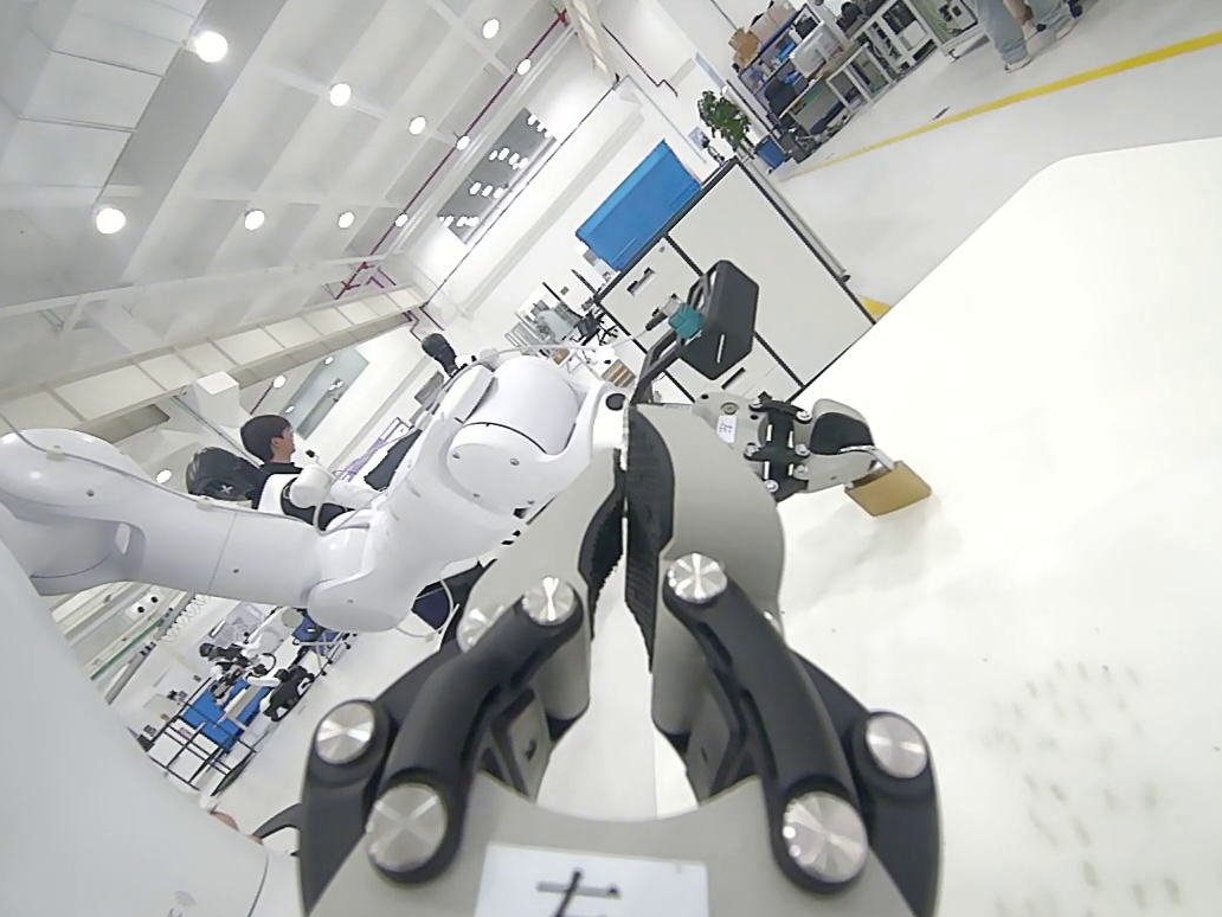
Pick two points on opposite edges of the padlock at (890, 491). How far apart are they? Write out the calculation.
Physical size ~ 4.2 cm
Edges: (861, 507), (920, 476)
Apparent size = sqrt((920 - 861)**2 + (507 - 476)**2) = 67 px
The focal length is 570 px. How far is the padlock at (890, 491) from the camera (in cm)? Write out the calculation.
Distance from the camera = focal length * physical size / apparent size = 570 * 4.2 / 67 = 35.7 cm
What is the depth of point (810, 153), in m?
6.12
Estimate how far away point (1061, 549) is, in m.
0.27
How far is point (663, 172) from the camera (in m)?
2.25
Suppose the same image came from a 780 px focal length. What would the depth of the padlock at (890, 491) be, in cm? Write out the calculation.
Distance from the camera = focal length * physical size / apparent size = 780 * 4.2 / 67 = 48.9 cm
